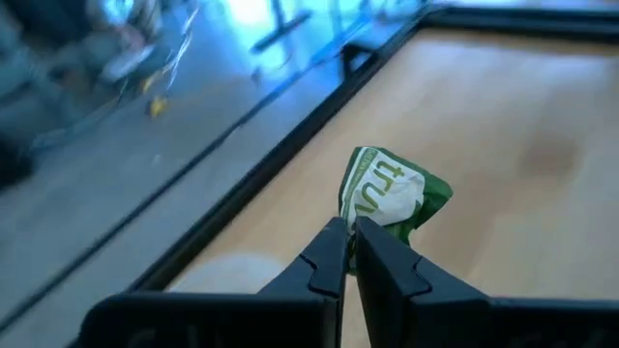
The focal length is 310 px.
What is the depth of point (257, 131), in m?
1.962
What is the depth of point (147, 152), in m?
2.036
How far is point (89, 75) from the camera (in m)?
2.743
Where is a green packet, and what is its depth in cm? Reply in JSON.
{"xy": [392, 192], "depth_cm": 11.7}
